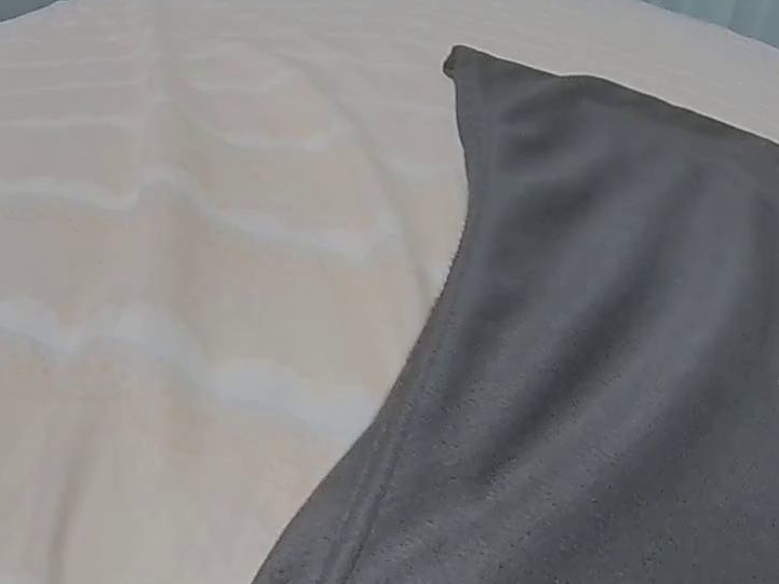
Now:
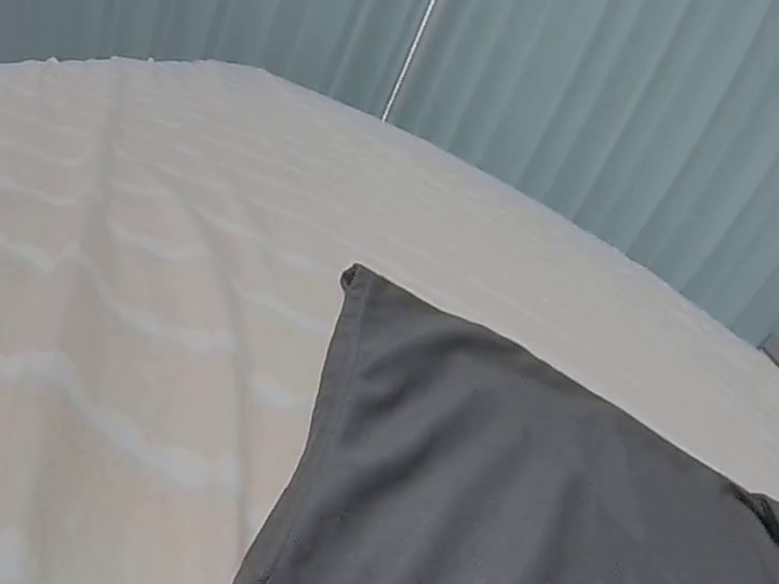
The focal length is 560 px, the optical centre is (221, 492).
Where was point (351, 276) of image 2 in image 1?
[454, 60]
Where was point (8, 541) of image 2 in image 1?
[166, 327]
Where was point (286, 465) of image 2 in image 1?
[447, 217]
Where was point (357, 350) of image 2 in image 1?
[486, 108]
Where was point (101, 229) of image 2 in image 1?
[180, 84]
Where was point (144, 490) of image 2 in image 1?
[300, 260]
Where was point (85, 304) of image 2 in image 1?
[187, 136]
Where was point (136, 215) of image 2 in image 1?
[212, 68]
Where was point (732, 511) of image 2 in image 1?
out of view
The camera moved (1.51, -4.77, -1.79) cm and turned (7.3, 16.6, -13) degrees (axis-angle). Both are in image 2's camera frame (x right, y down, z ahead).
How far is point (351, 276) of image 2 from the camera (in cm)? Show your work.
Match in image 1: (454, 60)
Lens distortion: too large to triangulate
Depth by eye ≈ 35.7 cm
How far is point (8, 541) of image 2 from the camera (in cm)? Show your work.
Match in image 1: (166, 327)
Lens distortion: too large to triangulate
Depth by eye ≈ 16.1 cm
